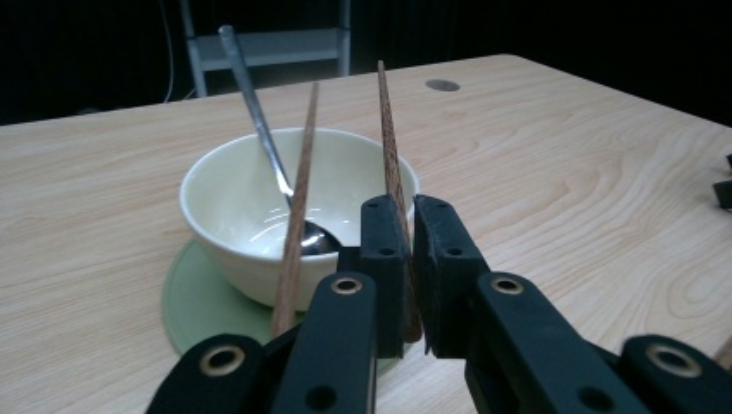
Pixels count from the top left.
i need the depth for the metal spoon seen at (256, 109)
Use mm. Roughly 235 millimeters
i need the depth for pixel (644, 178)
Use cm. Roughly 36.6 centimeters
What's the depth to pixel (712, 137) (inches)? Roughly 18.2 inches
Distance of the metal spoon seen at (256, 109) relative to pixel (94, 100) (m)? Roughly 1.720 meters
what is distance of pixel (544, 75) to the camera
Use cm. Roughly 62.1 centimeters
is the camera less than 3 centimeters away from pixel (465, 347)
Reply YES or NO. NO
